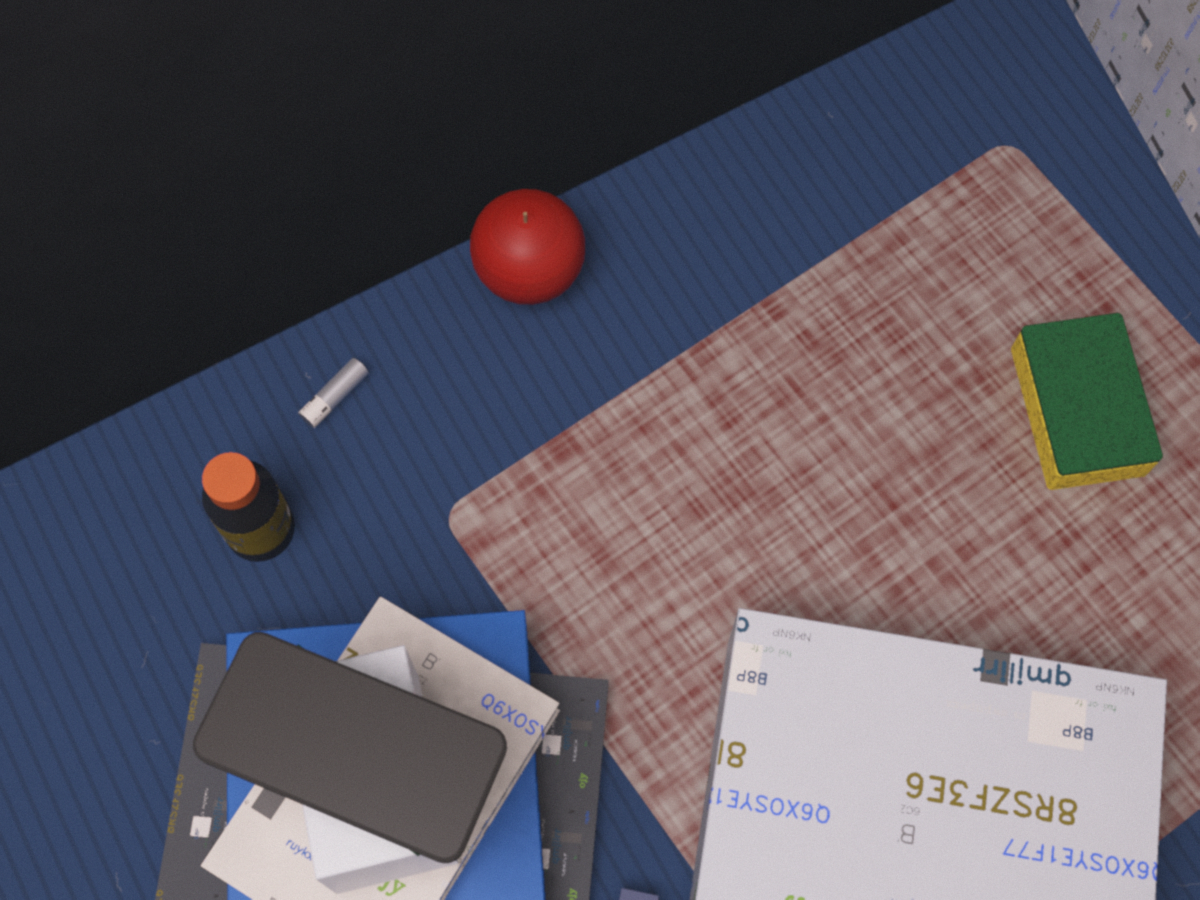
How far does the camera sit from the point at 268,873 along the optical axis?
35.41 inches

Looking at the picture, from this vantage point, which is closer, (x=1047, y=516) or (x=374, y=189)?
(x=1047, y=516)

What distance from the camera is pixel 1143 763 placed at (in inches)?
35.54

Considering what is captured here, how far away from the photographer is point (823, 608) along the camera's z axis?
1018 millimetres

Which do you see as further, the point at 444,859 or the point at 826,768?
the point at 826,768

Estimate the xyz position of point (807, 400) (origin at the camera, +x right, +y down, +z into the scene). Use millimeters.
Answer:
(133, -32, 1066)

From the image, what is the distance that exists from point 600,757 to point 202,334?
606 millimetres

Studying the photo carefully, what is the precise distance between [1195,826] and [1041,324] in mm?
317

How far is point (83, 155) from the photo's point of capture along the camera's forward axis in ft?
3.643

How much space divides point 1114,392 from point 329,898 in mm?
559

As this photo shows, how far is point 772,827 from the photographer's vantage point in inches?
35.03

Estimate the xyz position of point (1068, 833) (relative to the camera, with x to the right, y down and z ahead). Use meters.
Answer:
(0.251, 0.205, 0.889)

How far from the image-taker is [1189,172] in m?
1.093

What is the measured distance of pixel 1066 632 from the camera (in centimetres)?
101.3

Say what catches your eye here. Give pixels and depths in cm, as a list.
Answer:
- bottle (247, 507): 95.7 cm
- phone (351, 746): 79.7 cm

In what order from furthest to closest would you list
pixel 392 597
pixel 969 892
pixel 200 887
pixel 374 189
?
pixel 374 189 > pixel 392 597 > pixel 200 887 > pixel 969 892

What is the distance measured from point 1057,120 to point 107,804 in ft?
2.497

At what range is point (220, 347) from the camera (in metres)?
1.431
